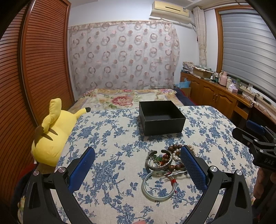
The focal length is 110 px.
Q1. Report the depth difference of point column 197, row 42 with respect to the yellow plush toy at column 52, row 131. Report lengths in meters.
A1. About 1.30 m.

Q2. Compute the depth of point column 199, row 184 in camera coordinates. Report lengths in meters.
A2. About 0.06 m.

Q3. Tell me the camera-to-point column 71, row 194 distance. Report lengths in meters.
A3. About 0.04 m.

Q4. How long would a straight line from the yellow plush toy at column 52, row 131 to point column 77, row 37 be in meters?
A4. About 2.11 m.

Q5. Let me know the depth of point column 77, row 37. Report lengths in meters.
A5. About 1.43 m.

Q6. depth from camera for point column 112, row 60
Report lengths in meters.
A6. About 1.85 m.

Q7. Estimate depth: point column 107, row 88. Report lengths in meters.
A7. About 2.14 m.

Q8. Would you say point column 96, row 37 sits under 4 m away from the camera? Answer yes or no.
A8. Yes.

